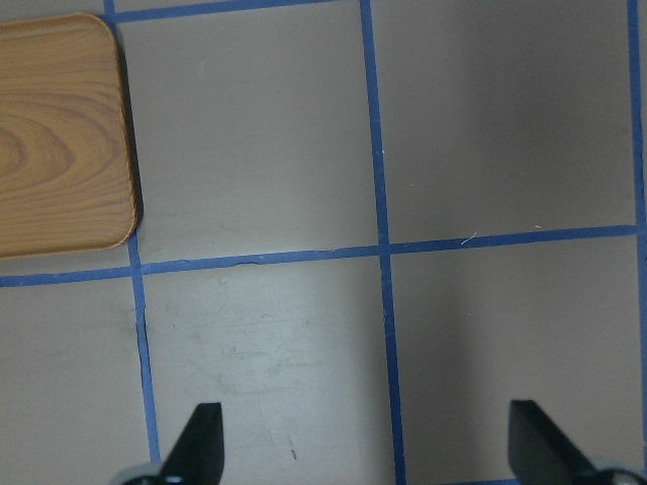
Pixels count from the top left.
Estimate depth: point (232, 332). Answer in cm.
45.8 cm
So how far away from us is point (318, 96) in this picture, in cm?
44.2 cm
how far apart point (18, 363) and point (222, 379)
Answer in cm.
20.7 cm
